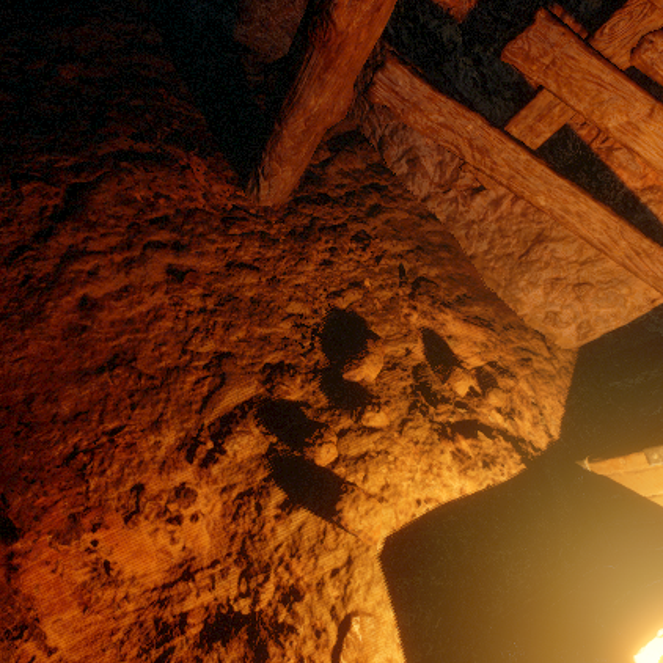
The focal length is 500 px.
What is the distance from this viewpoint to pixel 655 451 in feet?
9.16

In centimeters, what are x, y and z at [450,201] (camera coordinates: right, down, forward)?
(86, -93, 380)

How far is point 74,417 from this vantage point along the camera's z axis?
233cm

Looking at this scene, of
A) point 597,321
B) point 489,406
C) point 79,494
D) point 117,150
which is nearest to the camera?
point 79,494

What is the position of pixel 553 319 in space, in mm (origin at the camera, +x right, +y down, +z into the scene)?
(1613, -73, 3723)

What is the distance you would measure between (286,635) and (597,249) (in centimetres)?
285

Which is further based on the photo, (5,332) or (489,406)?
(489,406)

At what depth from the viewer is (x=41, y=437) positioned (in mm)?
2223

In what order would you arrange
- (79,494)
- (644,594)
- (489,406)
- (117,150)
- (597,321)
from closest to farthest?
(79,494)
(644,594)
(117,150)
(489,406)
(597,321)

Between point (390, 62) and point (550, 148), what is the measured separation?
4.22 feet

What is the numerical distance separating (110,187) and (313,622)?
2.48 m

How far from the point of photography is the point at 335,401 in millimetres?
2928

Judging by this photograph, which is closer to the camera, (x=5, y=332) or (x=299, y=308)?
(x=5, y=332)

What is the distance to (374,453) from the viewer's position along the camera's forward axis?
9.10 ft

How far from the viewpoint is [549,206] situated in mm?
3050

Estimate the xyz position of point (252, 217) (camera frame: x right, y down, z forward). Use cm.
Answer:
(-51, -71, 324)

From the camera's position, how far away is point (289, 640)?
225cm

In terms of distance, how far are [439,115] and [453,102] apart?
94mm

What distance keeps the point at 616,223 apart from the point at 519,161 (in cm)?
71

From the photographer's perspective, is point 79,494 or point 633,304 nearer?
point 79,494

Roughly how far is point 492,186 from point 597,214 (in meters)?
0.61

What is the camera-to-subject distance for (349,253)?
3437 millimetres

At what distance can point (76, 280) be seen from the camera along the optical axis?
2533mm
